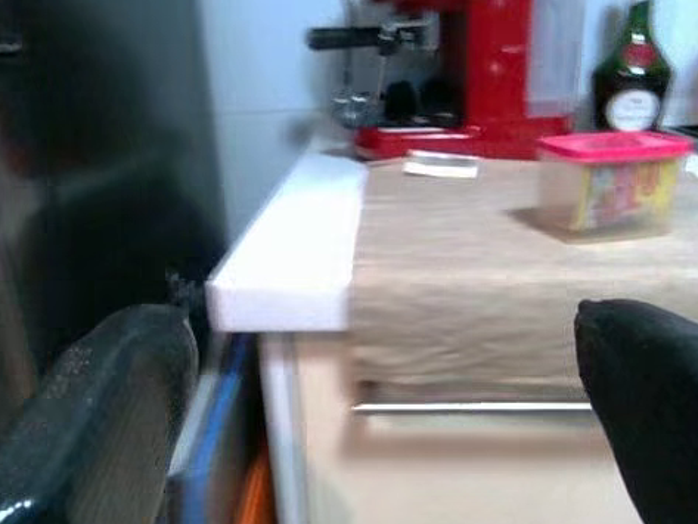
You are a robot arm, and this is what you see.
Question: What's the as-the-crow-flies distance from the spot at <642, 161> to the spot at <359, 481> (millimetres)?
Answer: 304 mm

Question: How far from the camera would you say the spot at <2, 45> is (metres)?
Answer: 0.384 m

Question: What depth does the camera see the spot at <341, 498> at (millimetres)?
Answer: 456 mm

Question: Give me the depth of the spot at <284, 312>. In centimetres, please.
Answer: 38.7 cm

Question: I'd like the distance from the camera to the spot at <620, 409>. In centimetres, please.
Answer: 8.9 cm

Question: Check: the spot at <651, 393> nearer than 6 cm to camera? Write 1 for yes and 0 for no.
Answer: 0

